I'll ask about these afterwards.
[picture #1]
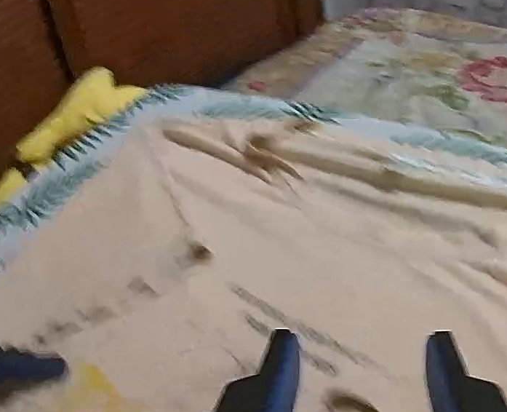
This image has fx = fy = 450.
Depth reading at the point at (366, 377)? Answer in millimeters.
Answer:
About 179 mm.
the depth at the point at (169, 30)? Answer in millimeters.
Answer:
About 1025 mm.
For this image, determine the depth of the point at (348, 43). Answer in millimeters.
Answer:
About 1154 mm.
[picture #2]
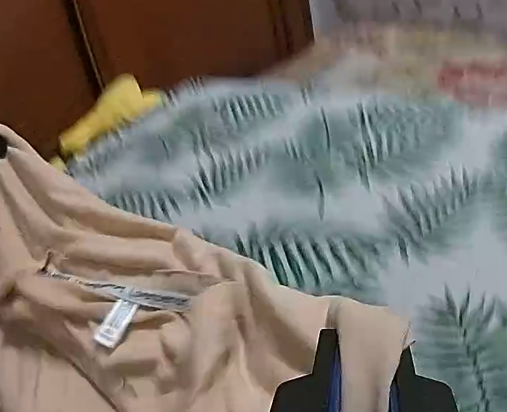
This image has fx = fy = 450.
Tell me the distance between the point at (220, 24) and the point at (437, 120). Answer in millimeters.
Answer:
About 1055 mm.
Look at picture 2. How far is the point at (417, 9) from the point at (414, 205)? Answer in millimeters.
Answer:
About 1964 mm.
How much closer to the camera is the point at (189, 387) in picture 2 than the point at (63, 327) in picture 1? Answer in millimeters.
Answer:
72 mm.
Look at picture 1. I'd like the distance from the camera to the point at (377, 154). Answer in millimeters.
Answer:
About 286 mm.
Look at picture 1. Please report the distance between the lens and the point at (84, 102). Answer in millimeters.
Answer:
About 679 mm.
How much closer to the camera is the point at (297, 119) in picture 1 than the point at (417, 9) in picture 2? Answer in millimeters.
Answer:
1580 mm.
